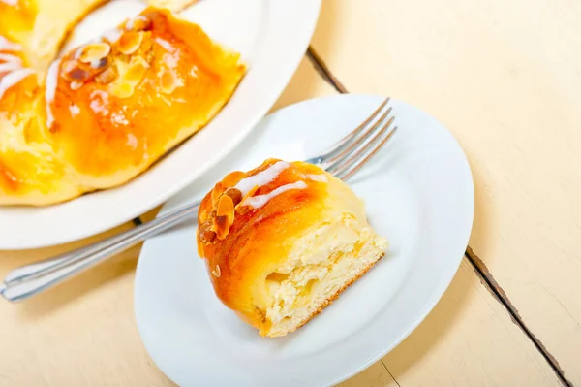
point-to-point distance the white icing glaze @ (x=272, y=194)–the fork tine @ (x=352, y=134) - 7.1 centimetres
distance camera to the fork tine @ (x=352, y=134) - 47.1 centimetres
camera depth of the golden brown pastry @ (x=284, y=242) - 40.7 centimetres
